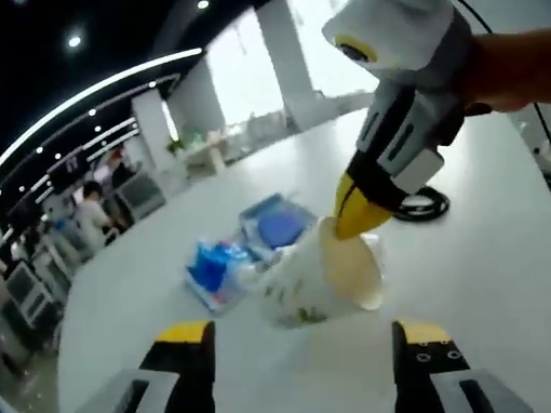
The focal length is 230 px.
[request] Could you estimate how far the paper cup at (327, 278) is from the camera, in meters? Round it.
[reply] Depth: 0.13 meters.
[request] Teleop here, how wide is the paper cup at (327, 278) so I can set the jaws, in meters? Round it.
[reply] That'd be about 0.06 meters.
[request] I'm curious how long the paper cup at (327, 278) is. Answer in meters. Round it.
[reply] It's 0.09 meters long.
